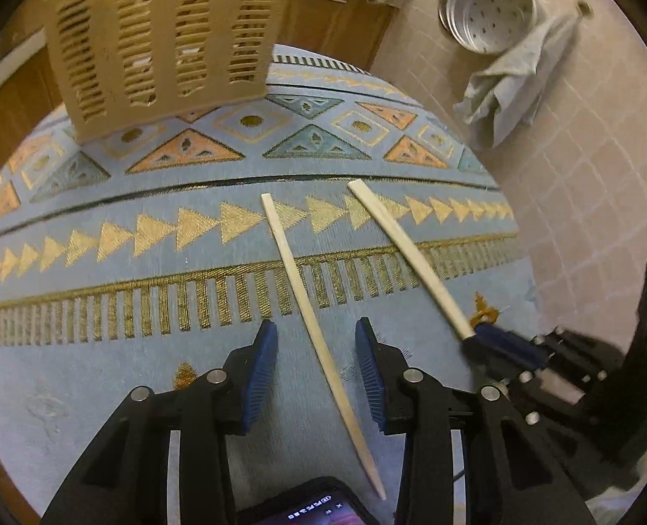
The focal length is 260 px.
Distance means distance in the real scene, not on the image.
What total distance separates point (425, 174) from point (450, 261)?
8.8cm

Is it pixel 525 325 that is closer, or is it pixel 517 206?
pixel 525 325

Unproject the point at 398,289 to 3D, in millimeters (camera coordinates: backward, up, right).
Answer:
(-164, -18, 48)

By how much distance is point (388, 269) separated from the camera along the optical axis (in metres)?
0.17

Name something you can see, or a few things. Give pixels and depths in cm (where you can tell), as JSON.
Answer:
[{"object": "hanging grey cloth", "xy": [510, 79]}, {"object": "beige slotted utensil basket", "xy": [161, 49]}, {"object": "patterned blue tablecloth", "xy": [147, 364], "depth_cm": 10.5}, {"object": "tiled wall", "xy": [575, 172]}, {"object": "loose pale chopstick", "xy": [313, 321], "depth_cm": 14.0}, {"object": "perforated metal pan", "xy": [489, 14]}]

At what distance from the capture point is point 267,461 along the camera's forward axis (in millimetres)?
103

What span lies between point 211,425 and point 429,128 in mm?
338

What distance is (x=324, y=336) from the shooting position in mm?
139

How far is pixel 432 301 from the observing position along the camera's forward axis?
169 millimetres

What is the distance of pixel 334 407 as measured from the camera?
0.12 meters

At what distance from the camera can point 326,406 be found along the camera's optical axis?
124mm

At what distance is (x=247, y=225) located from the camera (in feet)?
0.50

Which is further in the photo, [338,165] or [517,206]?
[517,206]

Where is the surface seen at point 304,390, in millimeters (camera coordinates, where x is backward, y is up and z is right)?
(-124, -66, -10)

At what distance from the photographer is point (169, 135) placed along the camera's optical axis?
0.16 meters

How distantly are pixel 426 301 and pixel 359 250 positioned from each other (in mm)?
58

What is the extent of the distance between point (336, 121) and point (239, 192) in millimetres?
124
